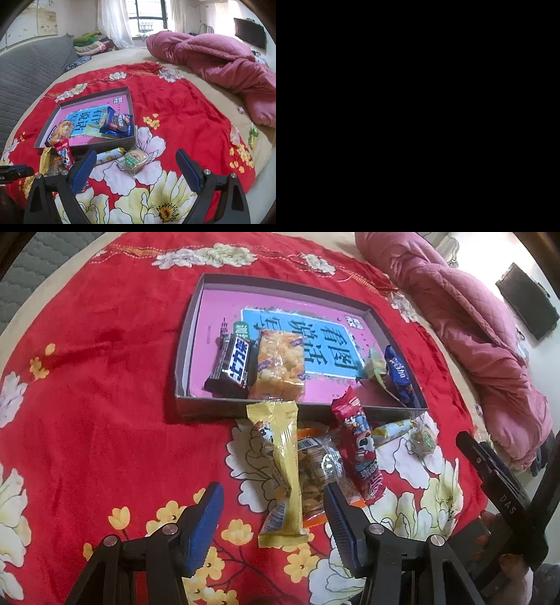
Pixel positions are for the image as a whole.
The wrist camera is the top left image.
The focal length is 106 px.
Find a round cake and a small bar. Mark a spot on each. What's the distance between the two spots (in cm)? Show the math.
Round cake: at (136, 159), depth: about 17.2 cm
Small bar: at (108, 155), depth: about 19.0 cm
Gap in the image plane: about 5.3 cm
Depth gap = 19.0 - 17.2 = 1.8 cm
Total distance = sqrt(gap in the image plane^2 + depth gap^2) = sqrt(5.3^2 + 1.8^2) = 5.6 cm
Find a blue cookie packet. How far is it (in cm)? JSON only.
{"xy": [119, 124], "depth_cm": 21.6}
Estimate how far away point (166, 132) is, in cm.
23.2
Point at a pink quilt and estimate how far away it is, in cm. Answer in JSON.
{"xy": [216, 57], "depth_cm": 37.2}
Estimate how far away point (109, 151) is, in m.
0.193
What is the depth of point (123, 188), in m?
0.147
